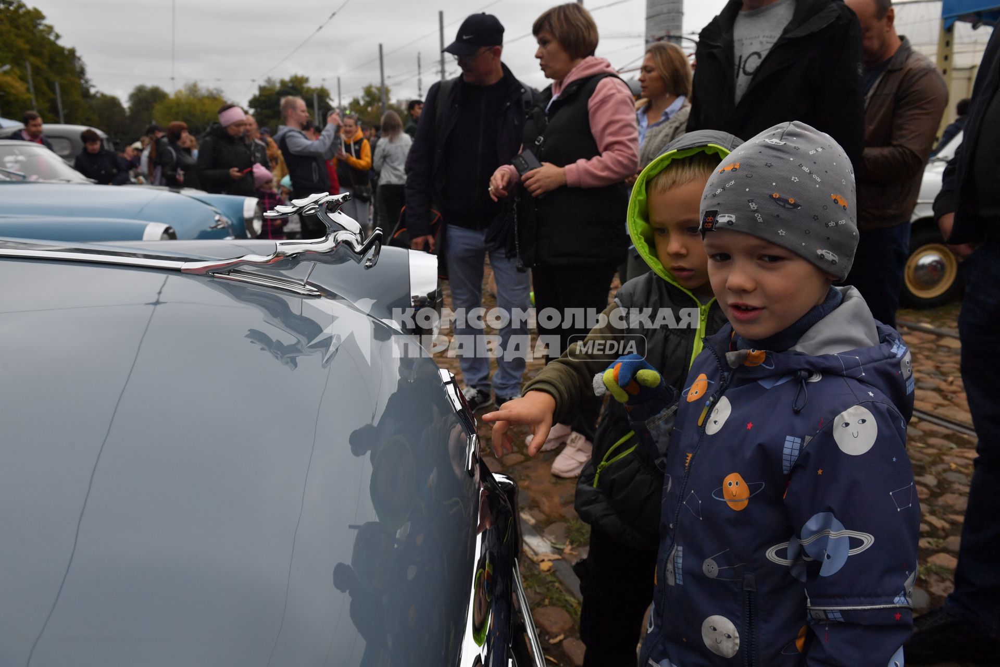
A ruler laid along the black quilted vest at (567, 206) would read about sixty-nine centimetres.
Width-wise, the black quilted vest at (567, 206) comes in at forty centimetres.
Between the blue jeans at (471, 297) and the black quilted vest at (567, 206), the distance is eighty-five centimetres.
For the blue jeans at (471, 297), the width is thirty-four centimetres.
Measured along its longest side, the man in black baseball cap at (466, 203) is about one hundred seventy-one centimetres.
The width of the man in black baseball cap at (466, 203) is forty centimetres.
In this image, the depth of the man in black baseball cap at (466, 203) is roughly three hundred sixty-two centimetres.
